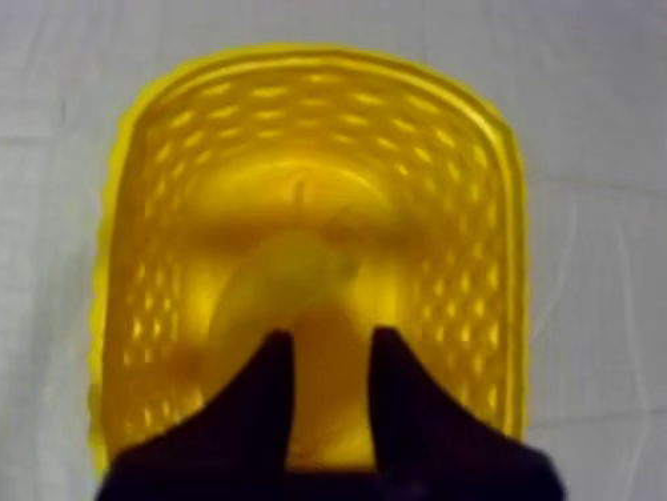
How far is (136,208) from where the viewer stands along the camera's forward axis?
208mm

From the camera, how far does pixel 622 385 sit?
33.1 cm

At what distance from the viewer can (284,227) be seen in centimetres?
30.5

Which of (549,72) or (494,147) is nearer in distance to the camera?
(494,147)

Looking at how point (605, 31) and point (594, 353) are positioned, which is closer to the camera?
point (594, 353)

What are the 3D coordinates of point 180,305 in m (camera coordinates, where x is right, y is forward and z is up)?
(-0.084, 0.274, -0.030)

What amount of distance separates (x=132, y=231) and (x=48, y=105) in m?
0.16

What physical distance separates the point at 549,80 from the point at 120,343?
1.124 feet

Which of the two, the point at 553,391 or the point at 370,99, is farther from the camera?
the point at 553,391

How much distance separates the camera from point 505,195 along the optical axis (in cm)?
23.3

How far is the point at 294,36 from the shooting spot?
1.066ft

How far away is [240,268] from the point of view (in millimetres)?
295

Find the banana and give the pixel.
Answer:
(294, 273)

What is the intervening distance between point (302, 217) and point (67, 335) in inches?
6.27

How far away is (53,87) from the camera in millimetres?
293

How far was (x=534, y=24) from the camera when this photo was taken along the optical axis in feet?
1.19

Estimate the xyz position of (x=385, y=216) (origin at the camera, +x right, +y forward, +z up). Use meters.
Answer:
(0.031, 0.313, 0.021)

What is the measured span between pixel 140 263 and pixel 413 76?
0.485ft

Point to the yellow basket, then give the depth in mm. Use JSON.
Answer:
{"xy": [156, 160], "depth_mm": 219}
